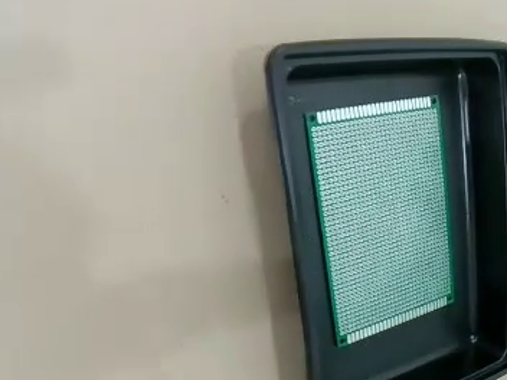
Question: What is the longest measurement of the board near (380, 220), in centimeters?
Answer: 11.4 centimeters.

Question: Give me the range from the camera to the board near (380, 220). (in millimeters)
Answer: 254 millimeters.

